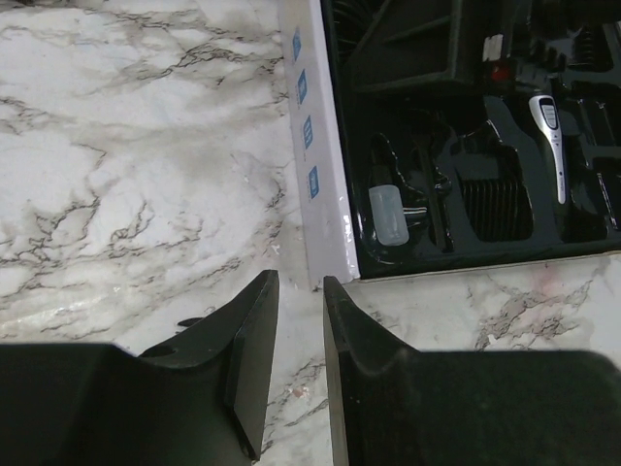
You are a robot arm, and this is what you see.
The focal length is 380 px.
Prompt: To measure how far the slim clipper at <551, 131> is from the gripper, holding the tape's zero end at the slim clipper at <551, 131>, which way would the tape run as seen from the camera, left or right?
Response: Left.

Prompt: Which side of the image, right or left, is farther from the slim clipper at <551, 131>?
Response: Left.

